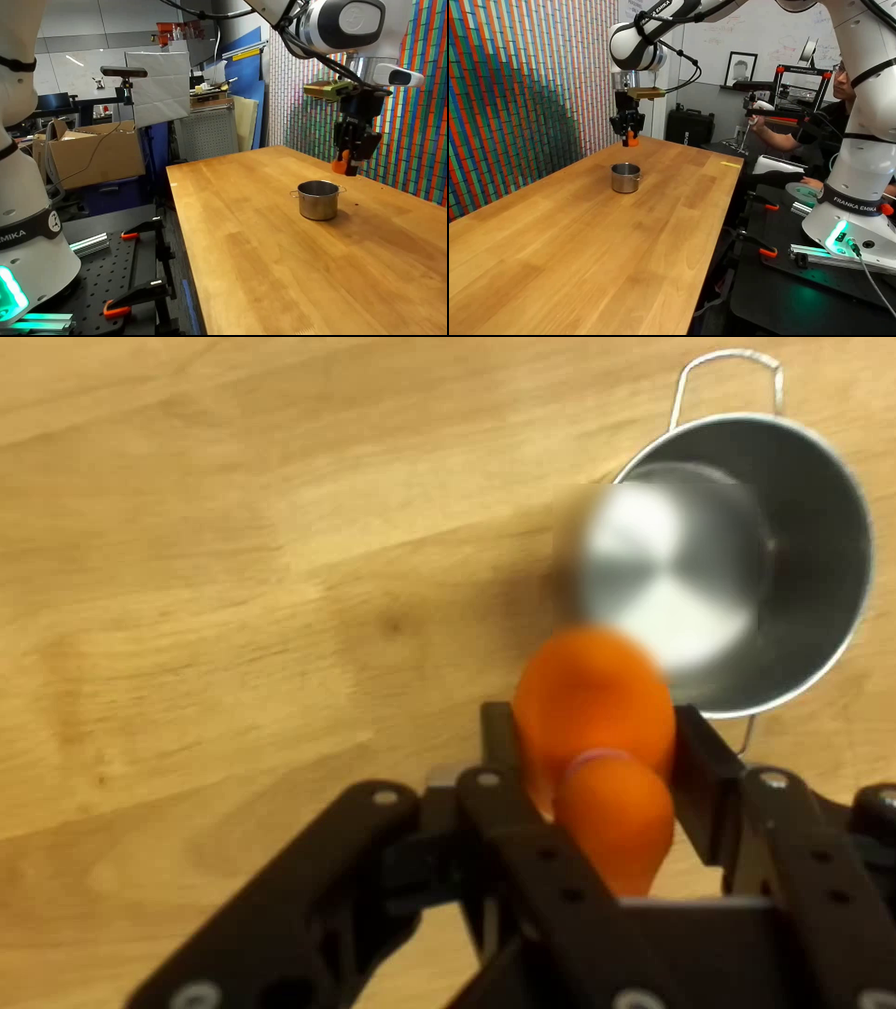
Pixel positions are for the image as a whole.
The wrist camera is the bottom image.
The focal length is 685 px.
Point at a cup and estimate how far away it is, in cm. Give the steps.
Location: (819, 556)
Opposite edges: (626, 465), (858, 620)
Size in pixels = √((858 - 626)² + (620 - 465)²) = 279 px
True size ≈ 10.2 cm
Depth = focal length × true size / size in pixels = 685 × 10.2 / 279 = 25.0 cm
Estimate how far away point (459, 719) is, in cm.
29.3
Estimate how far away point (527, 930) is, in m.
0.08
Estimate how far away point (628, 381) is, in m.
0.27
